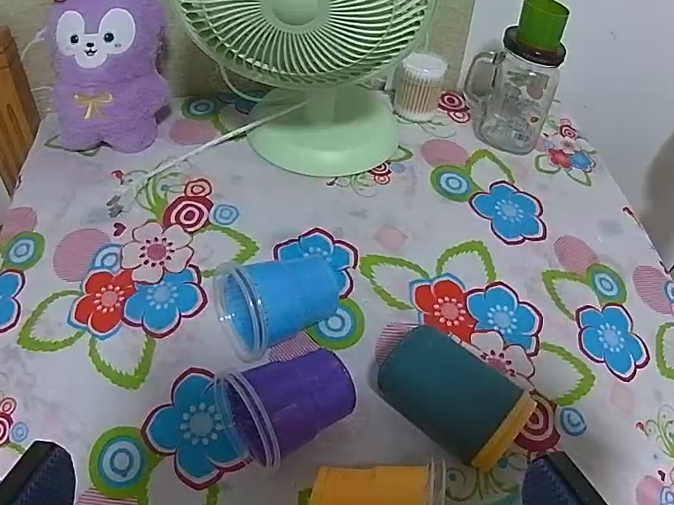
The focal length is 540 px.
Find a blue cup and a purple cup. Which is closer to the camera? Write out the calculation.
Blue cup: at (280, 295), depth: about 39.3 cm
Purple cup: at (286, 409), depth: about 33.5 cm
Comparison: 33.5 < 39.3
Closer: purple cup
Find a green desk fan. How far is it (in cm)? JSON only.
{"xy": [304, 4], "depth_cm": 36.4}
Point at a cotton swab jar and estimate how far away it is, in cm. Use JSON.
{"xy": [418, 88], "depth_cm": 59.1}
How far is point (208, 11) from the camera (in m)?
0.388
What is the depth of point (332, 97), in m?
0.561
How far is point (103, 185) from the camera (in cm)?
54.8
